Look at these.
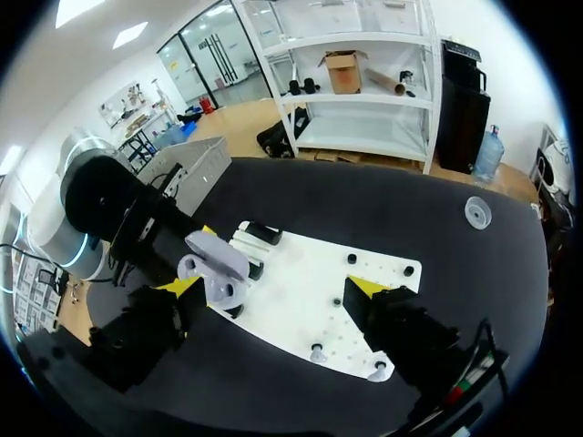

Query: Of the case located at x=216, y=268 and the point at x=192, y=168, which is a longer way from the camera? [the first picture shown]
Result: the point at x=192, y=168
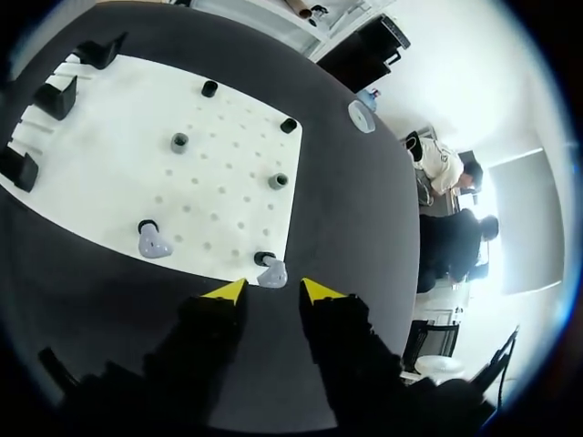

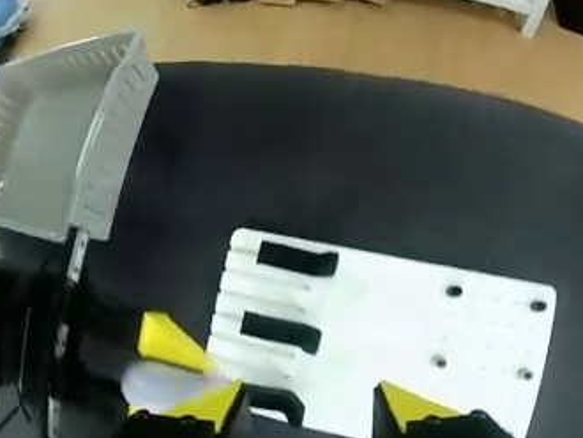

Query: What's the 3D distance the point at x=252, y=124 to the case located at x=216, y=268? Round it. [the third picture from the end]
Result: approx. 2.7 m
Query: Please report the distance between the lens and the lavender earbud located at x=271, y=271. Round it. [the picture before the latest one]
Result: approx. 0.1 m
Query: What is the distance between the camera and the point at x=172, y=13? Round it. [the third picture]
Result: approx. 1.5 m
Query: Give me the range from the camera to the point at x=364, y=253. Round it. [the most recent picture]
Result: approx. 0.3 m
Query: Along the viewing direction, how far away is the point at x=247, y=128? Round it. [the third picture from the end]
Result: approx. 2.5 m
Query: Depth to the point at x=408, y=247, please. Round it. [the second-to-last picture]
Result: approx. 0.3 m
